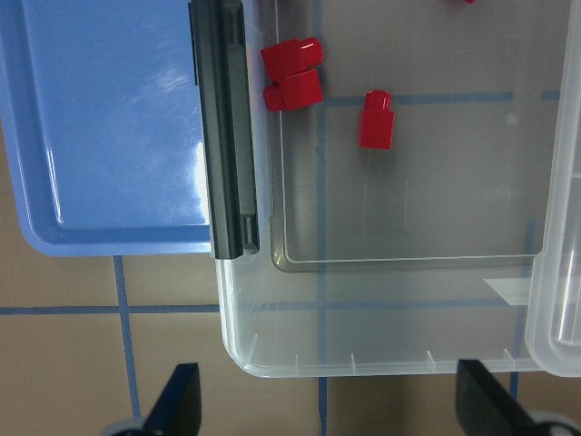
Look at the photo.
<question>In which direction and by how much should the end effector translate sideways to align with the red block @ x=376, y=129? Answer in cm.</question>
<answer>right by 6.8 cm</answer>
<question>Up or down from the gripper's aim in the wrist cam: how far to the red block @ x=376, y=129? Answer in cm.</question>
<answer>up by 11.7 cm</answer>
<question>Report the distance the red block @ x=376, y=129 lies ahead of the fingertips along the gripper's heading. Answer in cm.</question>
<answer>around 27.4 cm</answer>
